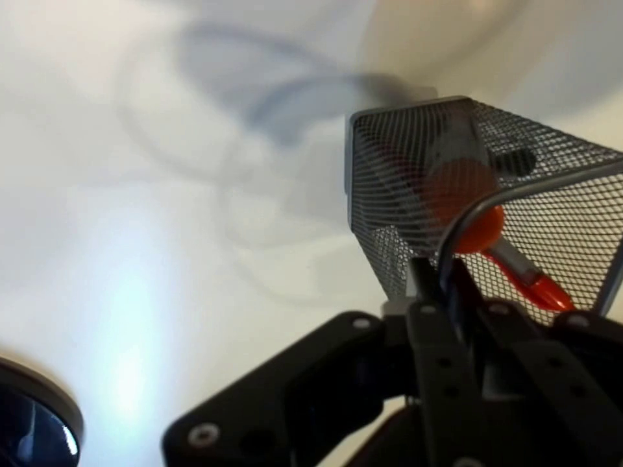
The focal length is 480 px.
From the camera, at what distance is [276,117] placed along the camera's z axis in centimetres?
25.3

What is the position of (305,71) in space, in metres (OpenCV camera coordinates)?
(-0.003, -0.081, 0.241)

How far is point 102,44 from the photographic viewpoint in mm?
215

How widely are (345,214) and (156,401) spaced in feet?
0.66

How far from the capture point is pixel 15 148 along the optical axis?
0.773ft

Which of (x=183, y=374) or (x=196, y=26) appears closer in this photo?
(x=196, y=26)

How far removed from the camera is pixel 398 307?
14.0 cm

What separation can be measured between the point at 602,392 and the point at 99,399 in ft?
1.13

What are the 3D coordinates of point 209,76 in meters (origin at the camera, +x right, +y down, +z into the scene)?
(-0.048, -0.075, 0.233)

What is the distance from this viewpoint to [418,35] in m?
0.24

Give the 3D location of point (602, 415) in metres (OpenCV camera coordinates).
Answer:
(0.049, 0.031, 0.077)

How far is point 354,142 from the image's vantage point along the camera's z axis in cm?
24.8

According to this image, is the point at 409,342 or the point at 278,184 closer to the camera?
the point at 409,342

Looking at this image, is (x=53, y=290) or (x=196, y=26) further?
(x=53, y=290)

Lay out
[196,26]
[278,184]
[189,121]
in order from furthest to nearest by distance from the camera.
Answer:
[278,184] → [189,121] → [196,26]

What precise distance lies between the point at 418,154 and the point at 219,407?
14.6 cm

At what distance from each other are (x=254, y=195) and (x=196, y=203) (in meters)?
0.03

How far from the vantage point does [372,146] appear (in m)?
0.23

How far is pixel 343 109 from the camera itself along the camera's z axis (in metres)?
0.26

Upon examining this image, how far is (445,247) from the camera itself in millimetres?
149

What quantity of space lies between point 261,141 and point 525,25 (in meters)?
0.16

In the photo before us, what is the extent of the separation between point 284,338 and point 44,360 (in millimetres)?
155

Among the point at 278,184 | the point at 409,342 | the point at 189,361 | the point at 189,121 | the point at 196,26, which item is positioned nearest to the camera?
the point at 409,342
